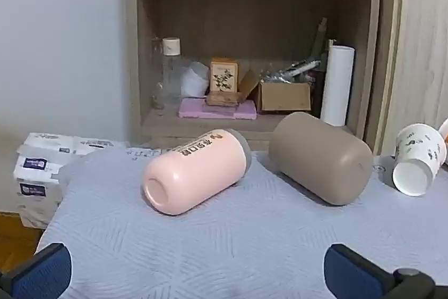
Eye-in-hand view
Question: Suppose the robot picks up the taupe cup near column 321, row 159, then the pink cup near column 194, row 172. Which way does its hand move between the picks, right or left?
Answer: left

Question: To move the taupe cup near column 321, row 159 toward the frame edge it is already nearest, should the wrist yaw left or right?
Answer: left

Question: If this photo were rotated 180 degrees, which side of the white floral paper cup near column 418, row 159 would the pink cup near column 194, row 172 be on: right or left?
Answer: right

